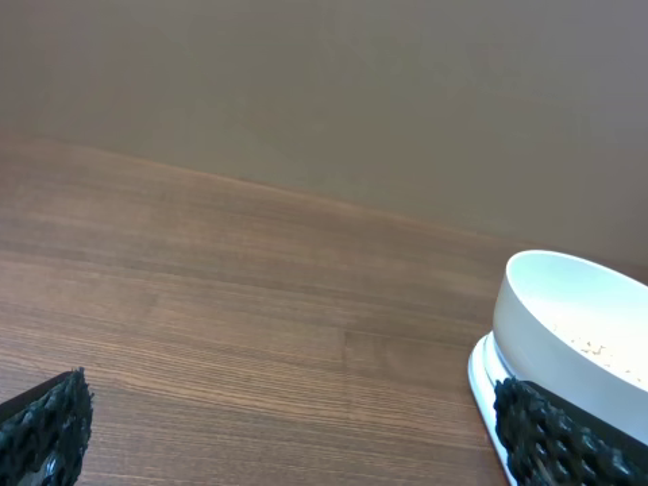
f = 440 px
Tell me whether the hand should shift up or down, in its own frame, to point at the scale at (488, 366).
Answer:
In the gripper's frame, the vertical direction toward the scale at (488, 366) is down.
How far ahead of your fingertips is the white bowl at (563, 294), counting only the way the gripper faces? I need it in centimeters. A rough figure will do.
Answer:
26 cm from the fingertips.
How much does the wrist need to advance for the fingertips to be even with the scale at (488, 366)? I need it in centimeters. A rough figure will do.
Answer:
It's 19 cm.
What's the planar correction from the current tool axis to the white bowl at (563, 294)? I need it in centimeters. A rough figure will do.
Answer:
Move the gripper 23 cm right and 14 cm down.
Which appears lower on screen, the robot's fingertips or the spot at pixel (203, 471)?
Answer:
In the picture, the spot at pixel (203, 471) appears lower than the robot's fingertips.
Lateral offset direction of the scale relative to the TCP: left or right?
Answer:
From what I can see, right.
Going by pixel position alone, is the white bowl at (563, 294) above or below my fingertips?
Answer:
In the 2D image, the white bowl at (563, 294) is above the fingertips.
